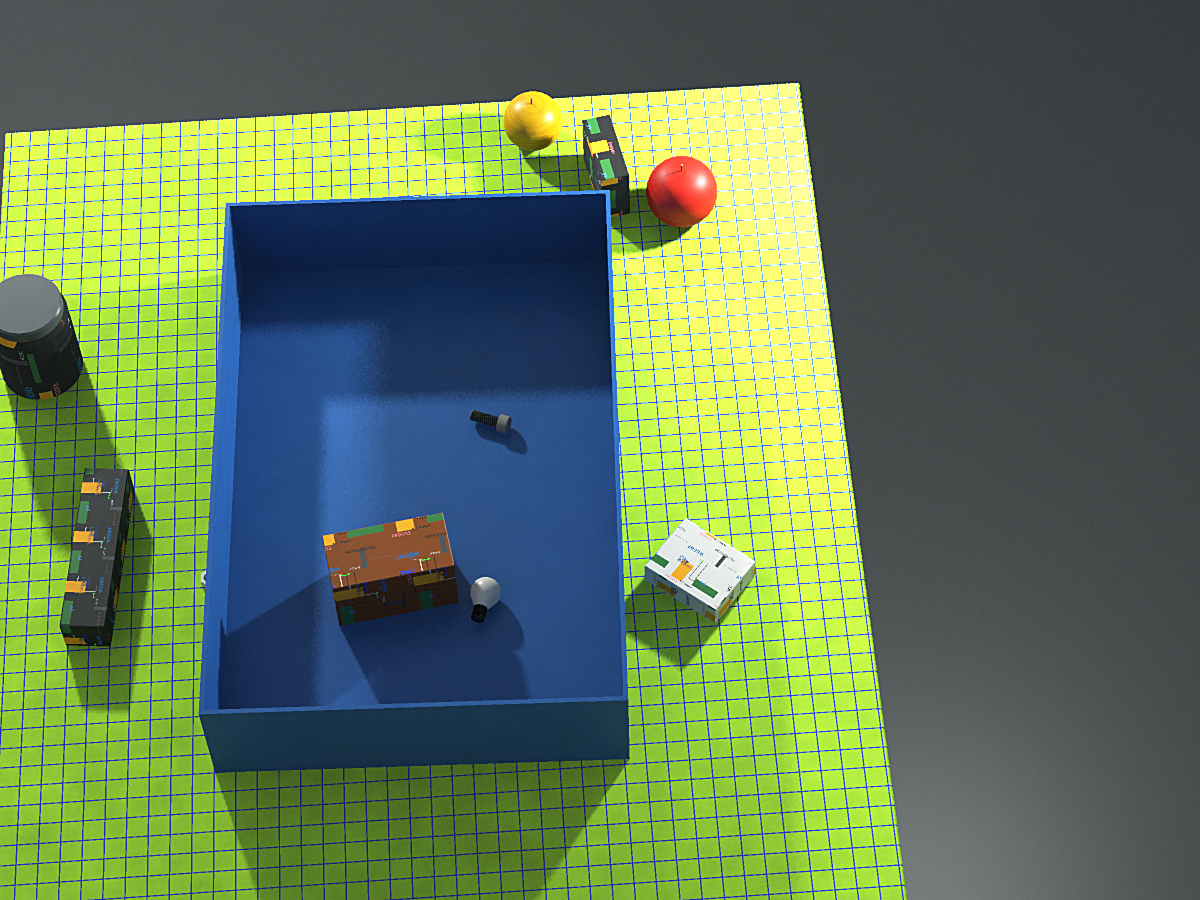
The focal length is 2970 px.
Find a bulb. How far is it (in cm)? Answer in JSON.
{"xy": [484, 597], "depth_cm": 292.7}
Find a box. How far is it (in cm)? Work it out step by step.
Pixel: (97, 557)
Opposite edges: (71, 553), (123, 561)
Size in pixels = sqrt((123 - 71)^2 + (561 - 553)^2) = 53 px
True size ≈ 5.2 cm
Distance = focal length * true size / size in pixels = 2970 * 5.2 / 53 = 291.4 cm
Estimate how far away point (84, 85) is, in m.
4.521
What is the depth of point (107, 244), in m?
3.210
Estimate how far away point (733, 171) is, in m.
3.247
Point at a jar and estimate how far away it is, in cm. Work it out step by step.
Pixel: (37, 338)
Opposite edges: (41, 276), (41, 399)
Size in pixels = 399 - 276 = 123 px
True size ≈ 13.4 cm
Distance = focal length * true size / size in pixels = 2970 * 13.4 / 123 = 323.6 cm
